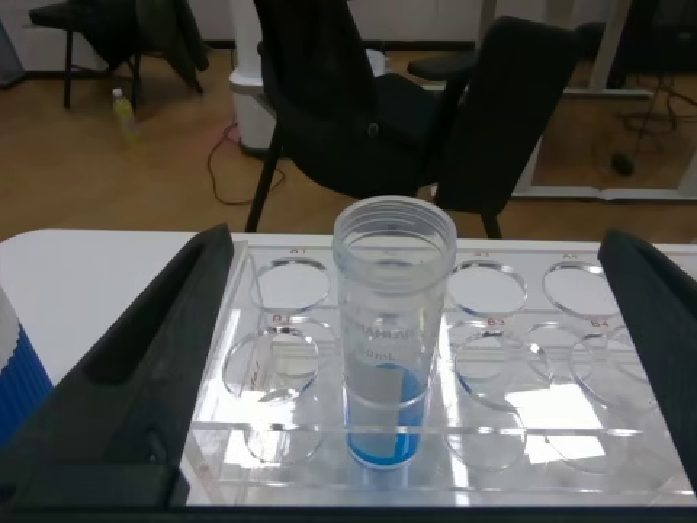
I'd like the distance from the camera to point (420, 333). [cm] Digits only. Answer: 11.9
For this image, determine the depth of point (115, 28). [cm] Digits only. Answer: 203.2
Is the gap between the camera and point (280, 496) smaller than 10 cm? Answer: no
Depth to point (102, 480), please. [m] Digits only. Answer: 0.076
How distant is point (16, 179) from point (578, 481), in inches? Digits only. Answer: 83.6
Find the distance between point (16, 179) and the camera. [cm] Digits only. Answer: 180.1
